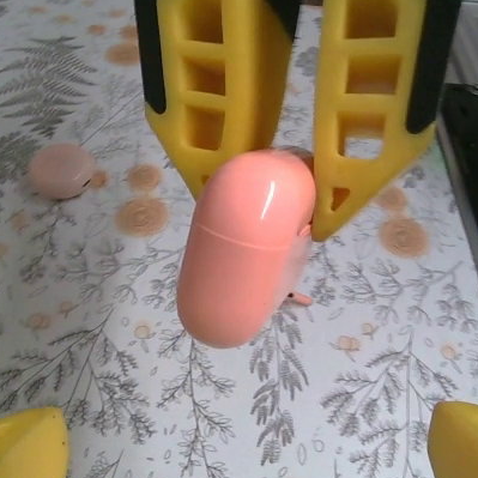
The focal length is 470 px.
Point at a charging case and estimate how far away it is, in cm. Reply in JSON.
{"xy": [244, 249], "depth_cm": 8.9}
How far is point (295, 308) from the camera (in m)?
0.32
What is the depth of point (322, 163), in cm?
10.6
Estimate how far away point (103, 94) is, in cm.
43.9
